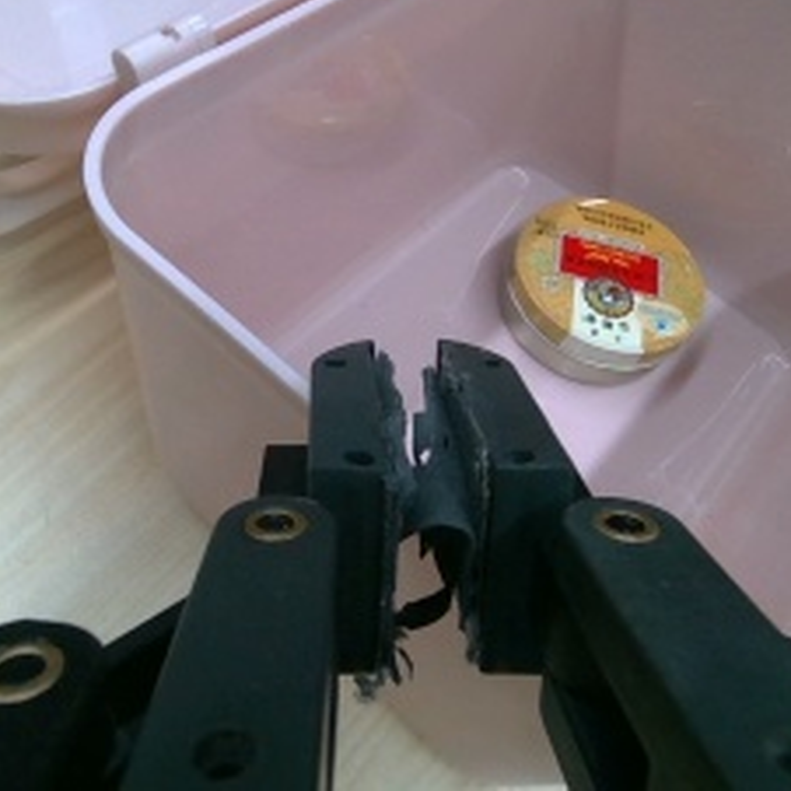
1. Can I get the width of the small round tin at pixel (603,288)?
About 6.7 cm.
